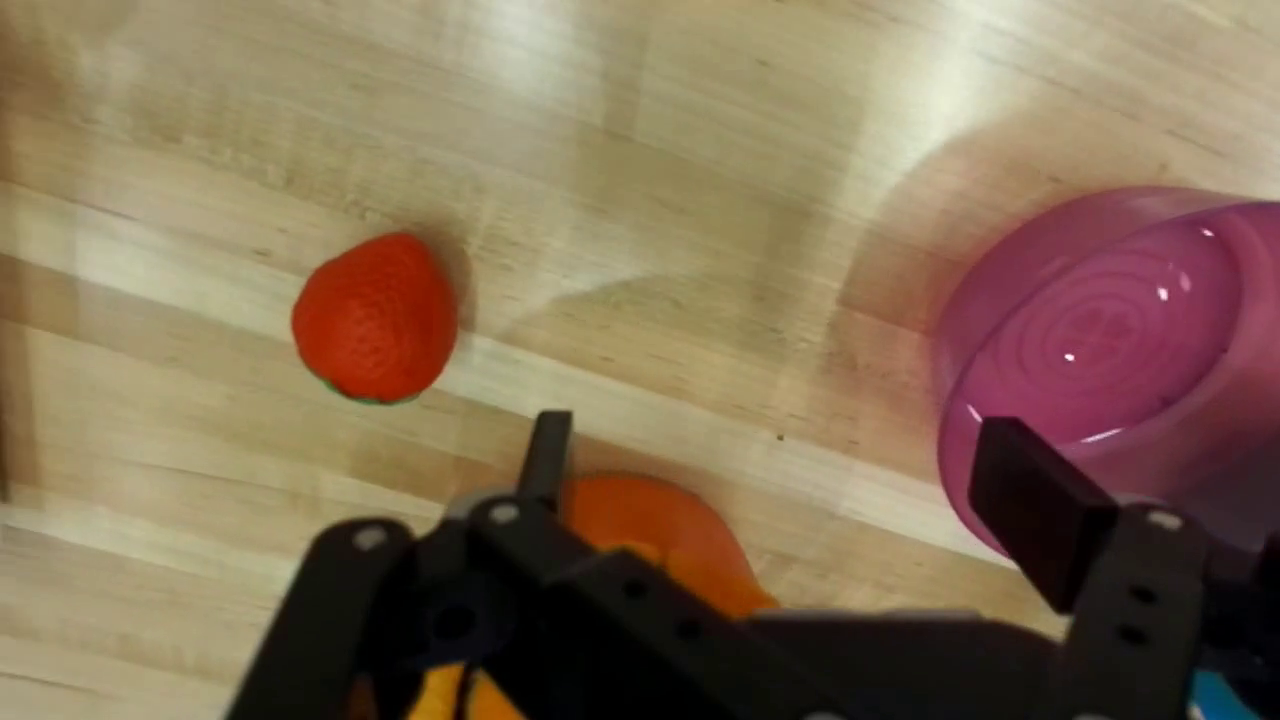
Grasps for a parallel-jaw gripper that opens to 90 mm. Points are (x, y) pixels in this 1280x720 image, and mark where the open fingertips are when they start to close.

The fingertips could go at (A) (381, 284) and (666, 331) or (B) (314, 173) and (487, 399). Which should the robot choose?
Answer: B

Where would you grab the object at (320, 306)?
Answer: [[291, 235], [486, 363]]

